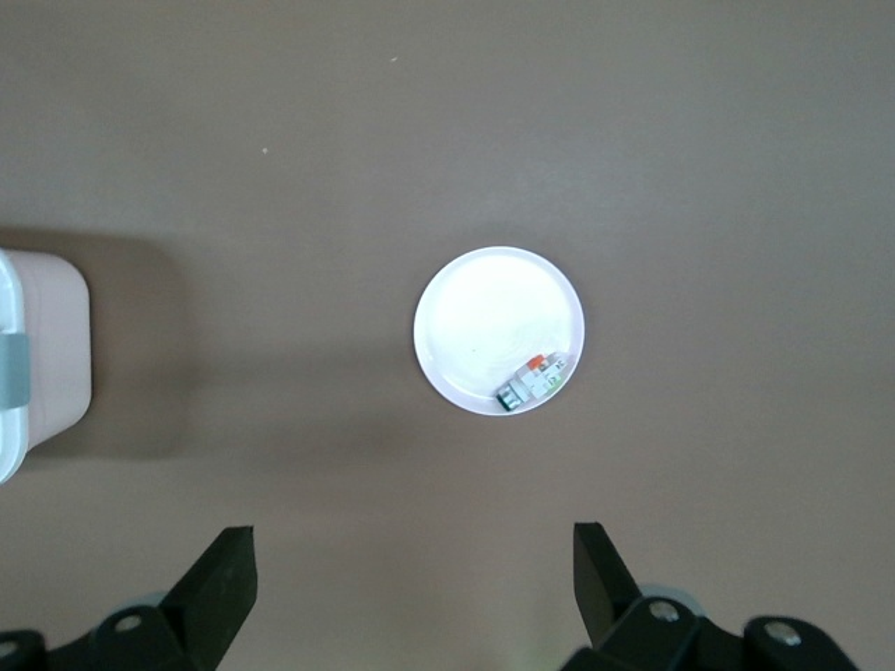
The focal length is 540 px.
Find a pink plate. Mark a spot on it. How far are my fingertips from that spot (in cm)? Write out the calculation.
Where the fingertips would meet: at (414, 534), depth ≈ 16.4 cm
Pink plate: at (483, 316), depth ≈ 59.8 cm
Forward = object depth − fingertip depth = 59.8 − 16.4 = 43.4 cm
Right of the fingertips ≈ 4.7 cm
Down from the fingertips ≈ -8.3 cm
Distance = √(forward² + right² + down²) = √(43.4² + 4.7² + (-8.3)²) = 44.4 cm
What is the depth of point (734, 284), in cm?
59.3
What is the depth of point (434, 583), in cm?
63.9
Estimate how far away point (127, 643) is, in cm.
9.7
